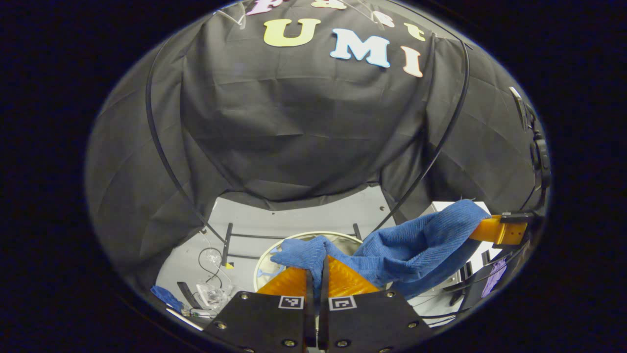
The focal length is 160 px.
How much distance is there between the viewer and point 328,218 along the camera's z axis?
3.806 feet

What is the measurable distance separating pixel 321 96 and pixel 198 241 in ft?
4.870

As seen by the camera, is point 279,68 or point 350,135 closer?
point 279,68

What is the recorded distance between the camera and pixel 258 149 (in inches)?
34.11

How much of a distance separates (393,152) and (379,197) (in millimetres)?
519

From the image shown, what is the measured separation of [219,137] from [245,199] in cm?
61.6

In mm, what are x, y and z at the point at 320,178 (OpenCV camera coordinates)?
(39, -10, 1091)

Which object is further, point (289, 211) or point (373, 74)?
point (289, 211)

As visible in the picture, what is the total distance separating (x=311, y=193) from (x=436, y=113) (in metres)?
1.130

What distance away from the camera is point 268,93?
0.635 metres

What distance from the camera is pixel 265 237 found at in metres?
1.011

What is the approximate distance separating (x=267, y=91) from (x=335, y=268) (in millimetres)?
809

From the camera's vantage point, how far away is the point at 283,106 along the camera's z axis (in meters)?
0.692

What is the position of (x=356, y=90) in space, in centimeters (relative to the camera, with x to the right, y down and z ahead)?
(20.9, -50.2, 64.4)

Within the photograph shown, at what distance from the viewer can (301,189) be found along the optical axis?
1.153 metres

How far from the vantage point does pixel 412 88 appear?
595 mm

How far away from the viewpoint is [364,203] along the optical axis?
1260 mm

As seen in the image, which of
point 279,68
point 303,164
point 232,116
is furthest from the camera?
point 303,164

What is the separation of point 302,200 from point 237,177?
55.3cm

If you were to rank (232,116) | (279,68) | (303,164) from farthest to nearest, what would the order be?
1. (303,164)
2. (232,116)
3. (279,68)

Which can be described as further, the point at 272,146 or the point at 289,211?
the point at 289,211

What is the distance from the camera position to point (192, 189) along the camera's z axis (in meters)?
0.799

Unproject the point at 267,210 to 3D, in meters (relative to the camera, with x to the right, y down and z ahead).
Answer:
(-0.382, 0.281, 1.183)
